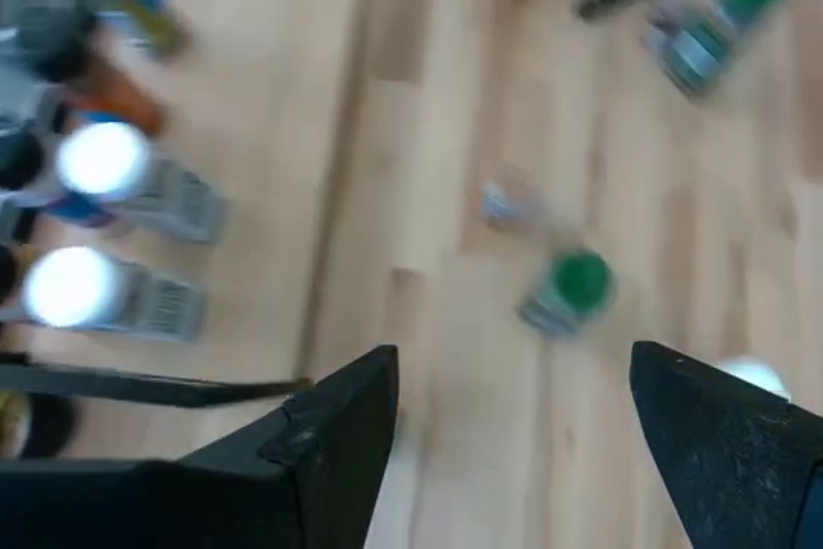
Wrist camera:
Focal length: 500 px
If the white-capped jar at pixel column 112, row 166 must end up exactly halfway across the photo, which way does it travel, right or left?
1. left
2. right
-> 2
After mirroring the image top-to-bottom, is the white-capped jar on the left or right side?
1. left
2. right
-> 1
